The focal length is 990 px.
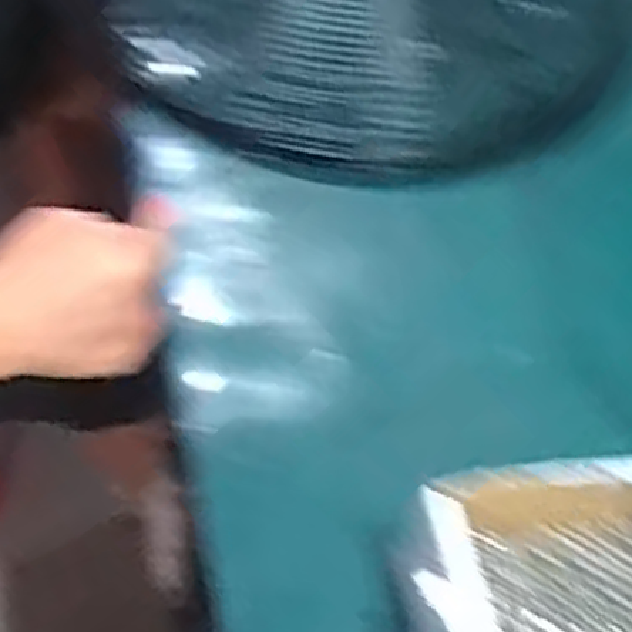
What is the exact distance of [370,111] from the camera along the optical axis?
627mm

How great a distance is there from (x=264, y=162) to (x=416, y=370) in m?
0.155

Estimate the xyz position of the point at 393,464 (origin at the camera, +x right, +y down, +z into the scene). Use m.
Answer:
(0.042, 0.081, 0.541)

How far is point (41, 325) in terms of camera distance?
50.0cm

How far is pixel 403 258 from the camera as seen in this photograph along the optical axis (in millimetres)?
612

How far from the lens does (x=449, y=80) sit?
658mm

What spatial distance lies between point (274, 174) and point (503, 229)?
0.149 m

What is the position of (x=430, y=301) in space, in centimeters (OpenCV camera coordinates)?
(6.8, -0.9, 60.2)

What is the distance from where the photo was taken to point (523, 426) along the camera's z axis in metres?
0.576

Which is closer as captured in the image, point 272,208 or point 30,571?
point 272,208

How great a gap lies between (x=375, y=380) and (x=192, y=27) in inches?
11.54

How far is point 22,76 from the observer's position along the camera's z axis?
107.8 centimetres

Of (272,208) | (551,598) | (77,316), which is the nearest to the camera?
(551,598)

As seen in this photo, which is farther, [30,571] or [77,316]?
[30,571]

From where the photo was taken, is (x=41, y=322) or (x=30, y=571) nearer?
(x=41, y=322)

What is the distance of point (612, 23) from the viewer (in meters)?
0.723

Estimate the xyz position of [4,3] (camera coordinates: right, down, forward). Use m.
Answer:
(-0.317, -0.318, 1.001)

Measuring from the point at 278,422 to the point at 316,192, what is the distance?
0.501 feet

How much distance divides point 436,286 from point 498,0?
0.230 meters

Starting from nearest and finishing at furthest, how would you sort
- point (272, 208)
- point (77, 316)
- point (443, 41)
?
point (77, 316) → point (272, 208) → point (443, 41)

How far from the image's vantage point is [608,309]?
0.624 meters

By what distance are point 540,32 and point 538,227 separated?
0.510ft

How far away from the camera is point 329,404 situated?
21.70 inches
